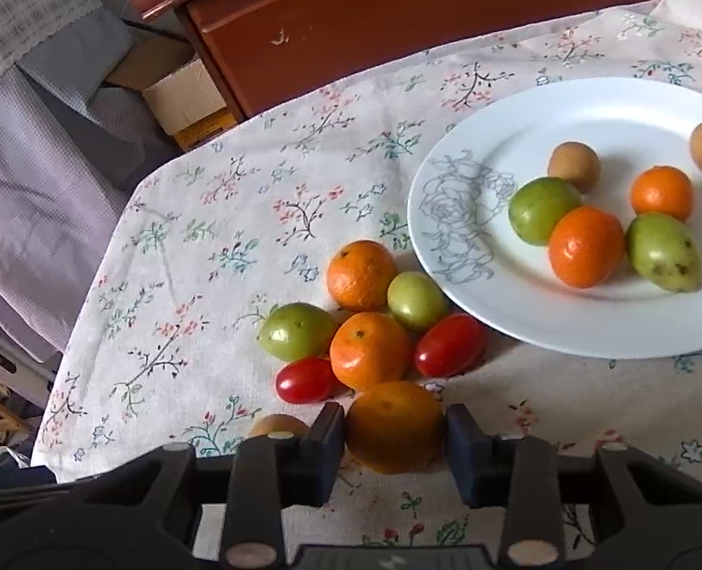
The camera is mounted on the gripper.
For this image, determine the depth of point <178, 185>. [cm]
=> Relative to the camera, point <178, 185> sits at a depth of 40.4 centimetres.
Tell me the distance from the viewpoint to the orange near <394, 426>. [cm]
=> In this image, the depth of the orange near <394, 426> is roughly 13.2 centimetres.
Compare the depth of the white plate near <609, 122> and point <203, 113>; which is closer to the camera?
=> Measured from the camera, the closer of the white plate near <609, 122> and point <203, 113> is the white plate near <609, 122>.
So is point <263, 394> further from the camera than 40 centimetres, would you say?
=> No
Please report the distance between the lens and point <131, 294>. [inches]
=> Point <131, 294> has a depth from the camera of 12.7 inches.
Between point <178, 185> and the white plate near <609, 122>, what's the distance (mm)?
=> The direct distance between point <178, 185> and the white plate near <609, 122> works out to 346 millimetres.
